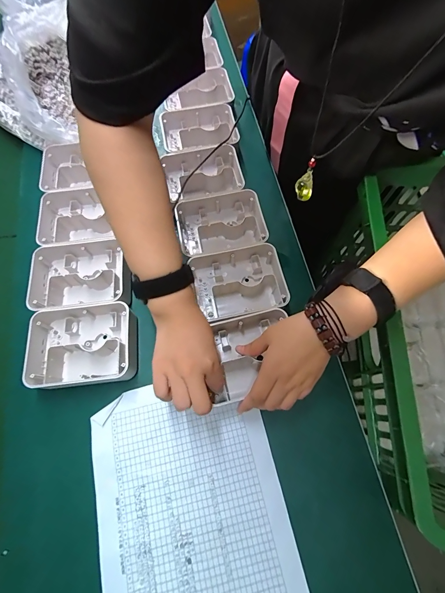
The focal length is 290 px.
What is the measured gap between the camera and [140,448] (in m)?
0.352

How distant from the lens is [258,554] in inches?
12.37

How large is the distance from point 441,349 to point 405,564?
0.460 m

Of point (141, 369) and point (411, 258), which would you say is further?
point (141, 369)

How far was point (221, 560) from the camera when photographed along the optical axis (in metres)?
0.313

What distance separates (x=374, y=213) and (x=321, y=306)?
18.4 cm

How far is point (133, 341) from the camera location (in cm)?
39.9

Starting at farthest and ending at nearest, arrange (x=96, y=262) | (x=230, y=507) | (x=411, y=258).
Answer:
(x=96, y=262) > (x=230, y=507) > (x=411, y=258)

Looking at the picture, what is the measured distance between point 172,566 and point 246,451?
13.9 centimetres

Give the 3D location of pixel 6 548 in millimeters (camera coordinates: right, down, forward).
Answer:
(-241, 280, 318)

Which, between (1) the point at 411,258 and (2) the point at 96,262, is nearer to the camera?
(1) the point at 411,258

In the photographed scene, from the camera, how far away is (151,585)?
0.305 m

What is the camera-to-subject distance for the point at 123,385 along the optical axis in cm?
37.7

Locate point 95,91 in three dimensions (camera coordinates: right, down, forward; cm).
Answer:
(-10.2, -16.5, 23.0)

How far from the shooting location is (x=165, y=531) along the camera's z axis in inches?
12.68

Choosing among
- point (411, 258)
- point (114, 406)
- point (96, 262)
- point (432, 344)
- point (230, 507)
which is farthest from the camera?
point (432, 344)

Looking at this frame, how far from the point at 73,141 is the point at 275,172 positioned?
1.142 feet

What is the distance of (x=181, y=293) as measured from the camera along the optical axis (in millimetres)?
317

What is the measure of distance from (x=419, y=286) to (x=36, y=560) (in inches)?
20.28

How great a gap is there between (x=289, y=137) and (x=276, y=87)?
0.213 ft

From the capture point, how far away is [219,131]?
49.1 cm

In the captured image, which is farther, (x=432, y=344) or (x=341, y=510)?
(x=432, y=344)

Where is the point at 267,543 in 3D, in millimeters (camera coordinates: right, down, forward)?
(50, 274, 317)
